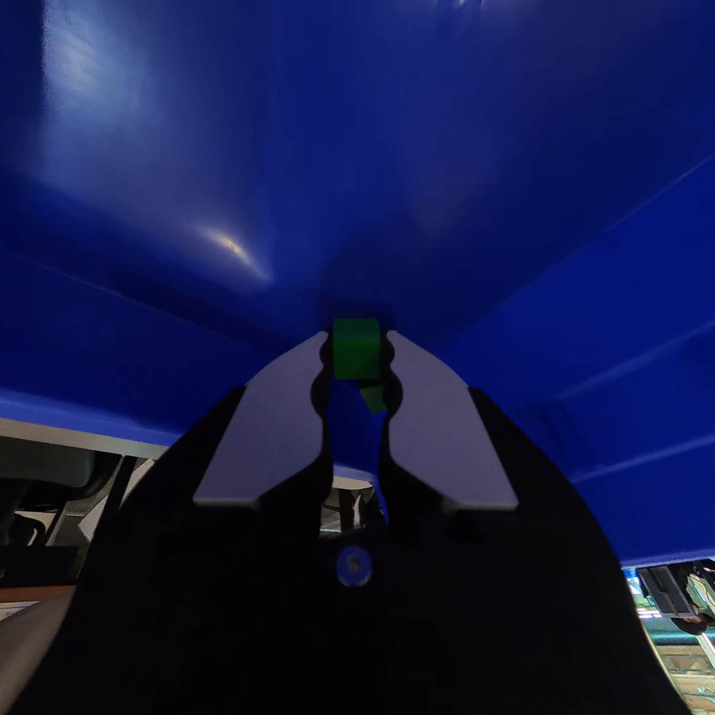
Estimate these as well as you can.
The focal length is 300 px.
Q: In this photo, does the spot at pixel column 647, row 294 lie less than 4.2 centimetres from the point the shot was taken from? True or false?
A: false
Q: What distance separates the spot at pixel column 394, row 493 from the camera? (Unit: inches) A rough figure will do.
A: around 3 inches
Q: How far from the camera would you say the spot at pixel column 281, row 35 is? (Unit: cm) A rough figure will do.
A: around 7 centimetres
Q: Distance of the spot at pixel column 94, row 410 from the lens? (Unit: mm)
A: around 95 millimetres
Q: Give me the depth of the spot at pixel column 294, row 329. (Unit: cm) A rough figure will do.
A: around 14 centimetres
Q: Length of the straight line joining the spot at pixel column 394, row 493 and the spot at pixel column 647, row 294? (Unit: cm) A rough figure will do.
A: around 11 centimetres
